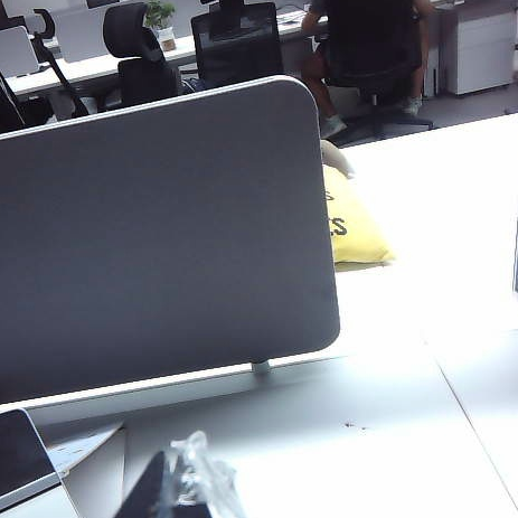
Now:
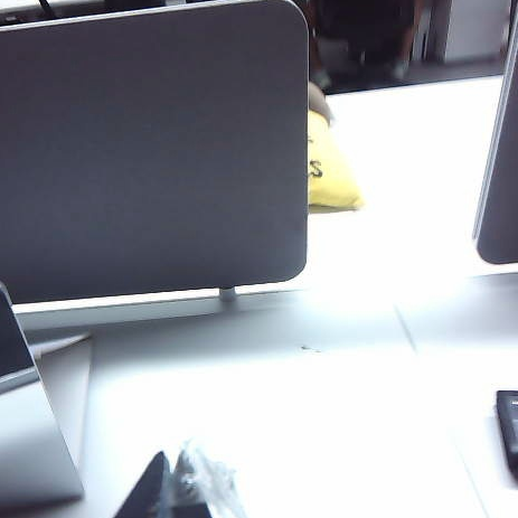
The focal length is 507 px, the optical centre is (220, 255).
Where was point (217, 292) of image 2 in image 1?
[250, 367]
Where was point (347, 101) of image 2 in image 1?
[365, 153]
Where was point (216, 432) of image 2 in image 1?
out of view
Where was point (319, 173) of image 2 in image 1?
[343, 231]
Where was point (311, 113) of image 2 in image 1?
[327, 168]
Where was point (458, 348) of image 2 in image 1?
[514, 414]
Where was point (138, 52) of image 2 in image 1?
[151, 143]
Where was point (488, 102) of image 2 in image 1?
[509, 139]
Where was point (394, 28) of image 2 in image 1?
[403, 69]
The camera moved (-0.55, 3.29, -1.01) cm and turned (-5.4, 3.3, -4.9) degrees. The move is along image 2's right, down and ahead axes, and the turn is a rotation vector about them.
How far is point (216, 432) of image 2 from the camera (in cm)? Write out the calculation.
In image 1: out of view, so can't triangulate
Depth ≈ 49.3 cm
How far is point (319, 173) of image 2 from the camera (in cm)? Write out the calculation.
In image 1: (343, 231)
Lens distortion: small
Corrected for the turn = (343, 231) rotated by (5.4, -3.3, 4.9) degrees = (317, 193)
Shift in y = 193 - 173 = 20 px
Pixels from centre = 193 - 255 = -62 px
Depth = (focal length * move down - pixels from centre * move ahead) / shift = (507 * 3.29 - (-62) * (-1.01)) / 20 = (1668.03 - 62.62) / 20 = 1605.41 / 20 = 80.3 cm
